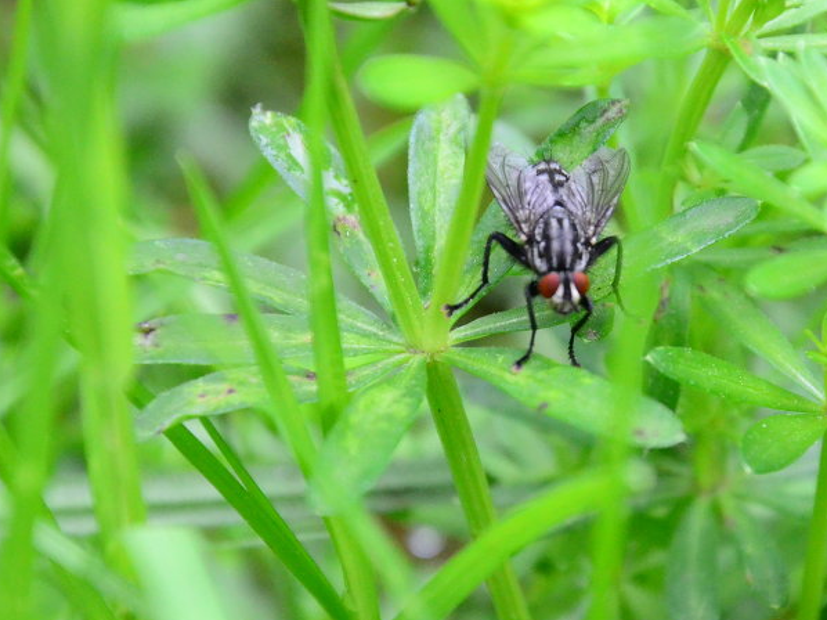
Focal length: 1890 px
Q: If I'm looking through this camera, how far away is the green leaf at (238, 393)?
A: 100 mm
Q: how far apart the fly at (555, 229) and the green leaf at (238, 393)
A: 29 mm
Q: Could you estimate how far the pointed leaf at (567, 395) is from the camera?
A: 101 mm
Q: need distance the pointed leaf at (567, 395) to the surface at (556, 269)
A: 22 mm
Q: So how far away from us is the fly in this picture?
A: 122 mm
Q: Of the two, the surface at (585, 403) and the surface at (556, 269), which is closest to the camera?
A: the surface at (585, 403)
